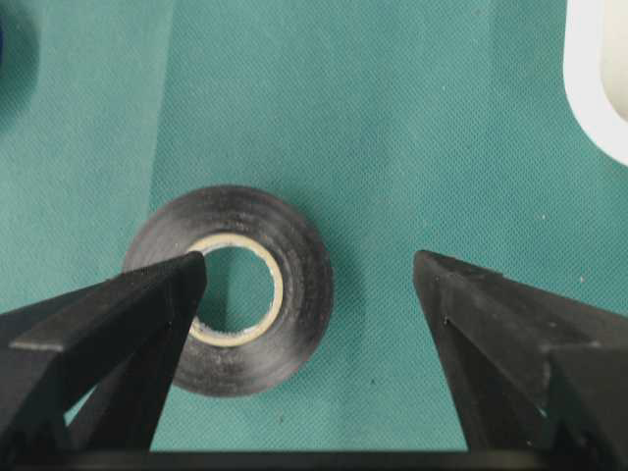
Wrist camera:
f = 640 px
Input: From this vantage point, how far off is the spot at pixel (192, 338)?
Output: Approx. 20.7 cm.
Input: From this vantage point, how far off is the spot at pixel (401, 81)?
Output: Approx. 23.5 cm.
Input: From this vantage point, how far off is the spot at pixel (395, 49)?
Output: Approx. 23.6 cm.
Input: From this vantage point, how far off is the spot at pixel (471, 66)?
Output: Approx. 23.7 cm.
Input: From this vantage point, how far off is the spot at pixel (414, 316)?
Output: Approx. 23.0 cm.
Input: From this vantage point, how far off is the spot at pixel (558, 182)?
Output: Approx. 23.5 cm.
